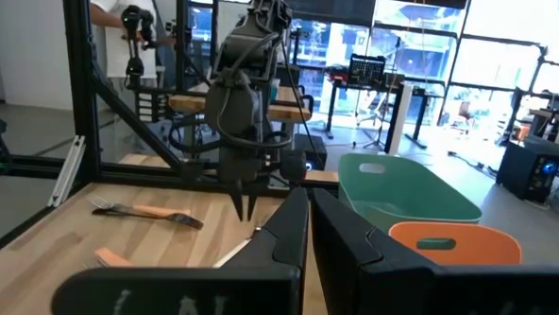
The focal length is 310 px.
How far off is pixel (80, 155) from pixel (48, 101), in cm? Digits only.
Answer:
445
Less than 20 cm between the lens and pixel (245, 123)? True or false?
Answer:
False.
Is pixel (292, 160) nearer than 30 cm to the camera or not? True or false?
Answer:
False.
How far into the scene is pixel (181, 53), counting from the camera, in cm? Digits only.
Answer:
203
